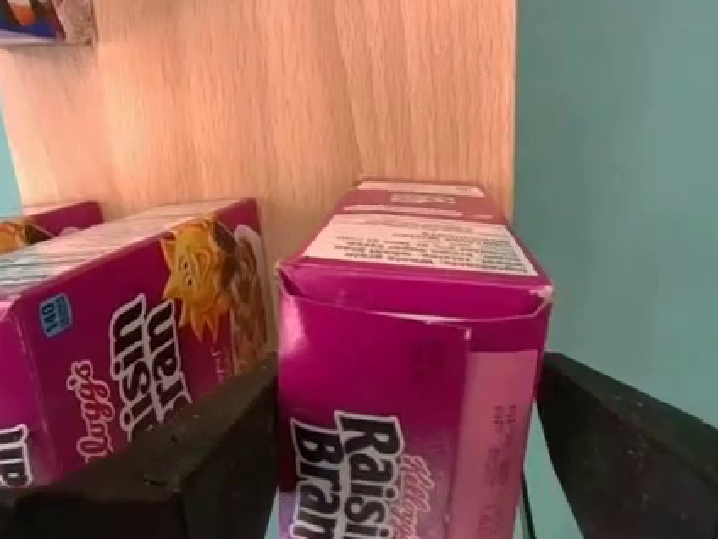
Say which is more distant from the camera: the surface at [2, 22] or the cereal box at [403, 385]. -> surface at [2, 22]
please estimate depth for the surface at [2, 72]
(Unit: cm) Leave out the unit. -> 21.0
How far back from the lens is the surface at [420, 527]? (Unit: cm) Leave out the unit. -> 8.8
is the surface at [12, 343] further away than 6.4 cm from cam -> yes
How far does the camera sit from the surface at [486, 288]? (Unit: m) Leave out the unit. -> 0.078
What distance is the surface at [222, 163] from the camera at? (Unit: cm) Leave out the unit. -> 20.5
